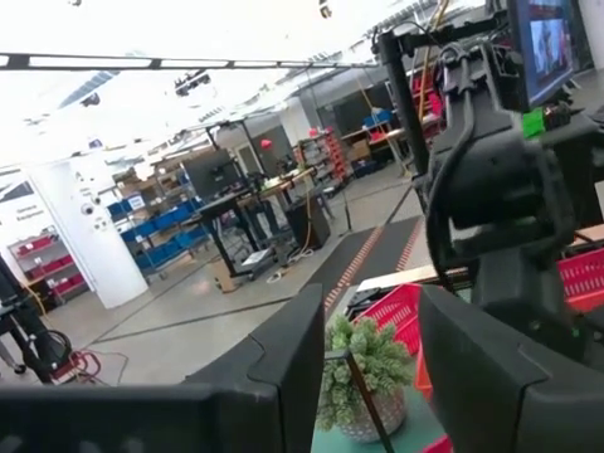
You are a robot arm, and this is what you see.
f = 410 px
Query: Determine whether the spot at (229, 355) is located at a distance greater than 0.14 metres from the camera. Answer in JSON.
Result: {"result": false}
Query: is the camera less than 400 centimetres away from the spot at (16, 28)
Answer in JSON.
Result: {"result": true}
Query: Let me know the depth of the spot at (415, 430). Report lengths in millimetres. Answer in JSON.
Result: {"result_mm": 464}
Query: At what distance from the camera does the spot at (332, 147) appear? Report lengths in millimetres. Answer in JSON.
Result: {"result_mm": 5224}
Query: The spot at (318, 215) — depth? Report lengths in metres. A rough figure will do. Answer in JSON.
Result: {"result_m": 4.55}
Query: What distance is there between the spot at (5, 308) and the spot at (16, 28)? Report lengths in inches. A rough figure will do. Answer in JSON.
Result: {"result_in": 77}
